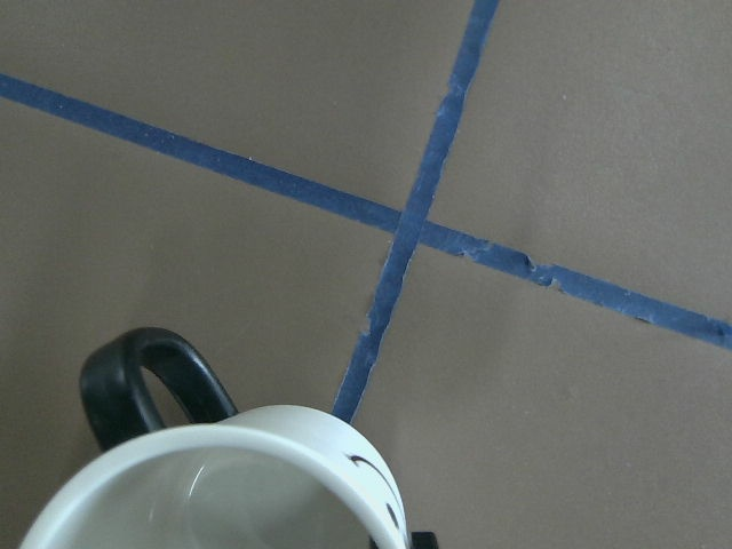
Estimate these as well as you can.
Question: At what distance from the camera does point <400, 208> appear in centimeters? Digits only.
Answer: 21.6

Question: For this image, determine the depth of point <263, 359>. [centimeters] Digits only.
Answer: 21.2

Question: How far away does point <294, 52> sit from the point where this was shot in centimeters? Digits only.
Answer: 22.6

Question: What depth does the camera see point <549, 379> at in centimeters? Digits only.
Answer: 20.6

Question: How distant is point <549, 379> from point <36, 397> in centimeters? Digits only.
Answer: 20.5

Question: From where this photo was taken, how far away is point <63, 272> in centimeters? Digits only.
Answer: 22.0

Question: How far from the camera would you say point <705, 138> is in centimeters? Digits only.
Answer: 21.4

